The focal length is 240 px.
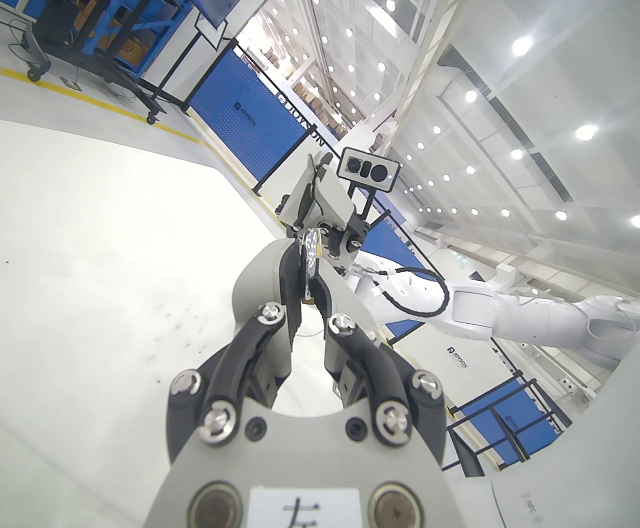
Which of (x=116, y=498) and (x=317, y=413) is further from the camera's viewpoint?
(x=317, y=413)

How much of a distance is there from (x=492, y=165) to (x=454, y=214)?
7.175 feet

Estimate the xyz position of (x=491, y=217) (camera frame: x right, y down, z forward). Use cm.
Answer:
(462.2, -121.4, 593.8)

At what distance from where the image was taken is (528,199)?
4.681 metres

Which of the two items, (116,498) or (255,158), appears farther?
(255,158)

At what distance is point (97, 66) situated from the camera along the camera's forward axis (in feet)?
5.826

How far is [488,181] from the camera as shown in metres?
5.187

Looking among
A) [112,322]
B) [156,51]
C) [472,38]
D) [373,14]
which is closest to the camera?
[112,322]

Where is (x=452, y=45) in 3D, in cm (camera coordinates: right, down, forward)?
(222.1, -343.3, 346.1)

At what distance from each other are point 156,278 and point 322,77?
26.016ft

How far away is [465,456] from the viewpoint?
174.9 centimetres

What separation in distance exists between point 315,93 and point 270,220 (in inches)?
209.18

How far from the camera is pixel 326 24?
17.053ft

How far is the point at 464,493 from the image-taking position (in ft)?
1.112

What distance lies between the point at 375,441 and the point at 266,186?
3742 millimetres

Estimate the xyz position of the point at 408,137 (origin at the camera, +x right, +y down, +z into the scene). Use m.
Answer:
(2.659, -3.467, 6.379)

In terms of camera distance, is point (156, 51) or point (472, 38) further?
point (472, 38)

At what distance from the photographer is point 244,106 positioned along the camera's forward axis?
3197mm

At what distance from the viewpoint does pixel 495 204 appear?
18.233ft

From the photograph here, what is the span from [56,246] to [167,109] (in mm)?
3553

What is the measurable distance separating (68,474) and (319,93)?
8.050 metres

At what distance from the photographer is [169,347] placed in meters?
0.259

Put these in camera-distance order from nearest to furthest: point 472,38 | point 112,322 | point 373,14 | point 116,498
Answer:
point 116,498
point 112,322
point 472,38
point 373,14
